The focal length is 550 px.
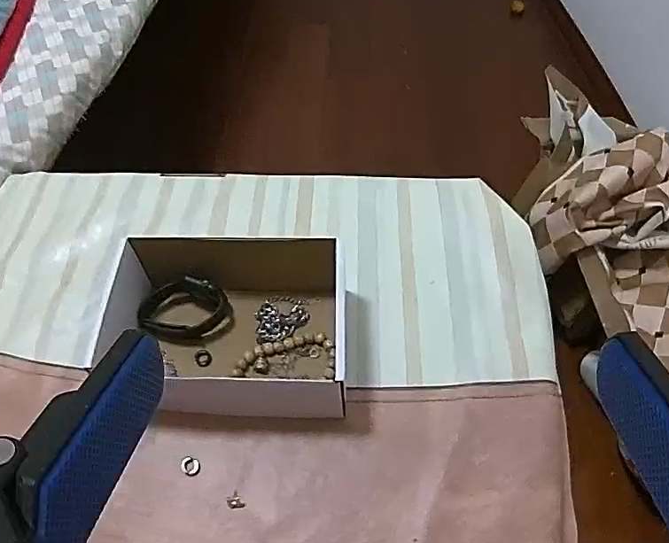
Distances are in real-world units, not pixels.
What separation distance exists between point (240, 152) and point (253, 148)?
3.3cm

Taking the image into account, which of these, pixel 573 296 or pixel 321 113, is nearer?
pixel 573 296

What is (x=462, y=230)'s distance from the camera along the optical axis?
1.608ft

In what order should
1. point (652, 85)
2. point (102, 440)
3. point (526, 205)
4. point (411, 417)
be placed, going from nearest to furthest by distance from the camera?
point (102, 440), point (411, 417), point (526, 205), point (652, 85)

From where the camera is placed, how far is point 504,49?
1.455 metres

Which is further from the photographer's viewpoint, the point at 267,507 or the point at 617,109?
the point at 617,109

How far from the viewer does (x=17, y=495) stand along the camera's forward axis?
0.067 metres

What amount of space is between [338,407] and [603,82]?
49.54 inches

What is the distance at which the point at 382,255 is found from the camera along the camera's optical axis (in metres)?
0.484

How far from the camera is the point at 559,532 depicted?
339mm

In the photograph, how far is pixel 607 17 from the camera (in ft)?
3.889

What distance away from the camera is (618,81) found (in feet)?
3.869

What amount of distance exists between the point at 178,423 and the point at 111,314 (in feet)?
0.316

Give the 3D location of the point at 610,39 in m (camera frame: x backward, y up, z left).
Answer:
(-1.188, 0.583, -0.716)

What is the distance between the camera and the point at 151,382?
0.107 m

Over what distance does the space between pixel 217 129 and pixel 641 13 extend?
1050 millimetres

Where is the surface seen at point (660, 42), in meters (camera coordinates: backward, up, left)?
(-0.944, 0.470, -0.701)

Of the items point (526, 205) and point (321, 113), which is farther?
point (321, 113)

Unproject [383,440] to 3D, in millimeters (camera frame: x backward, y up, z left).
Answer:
(-389, -126, -34)

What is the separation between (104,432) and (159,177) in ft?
1.656

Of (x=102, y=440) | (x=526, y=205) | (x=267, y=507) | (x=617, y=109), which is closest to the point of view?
(x=102, y=440)

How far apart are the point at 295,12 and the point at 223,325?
1.443 meters

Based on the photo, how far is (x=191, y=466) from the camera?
1.246 ft
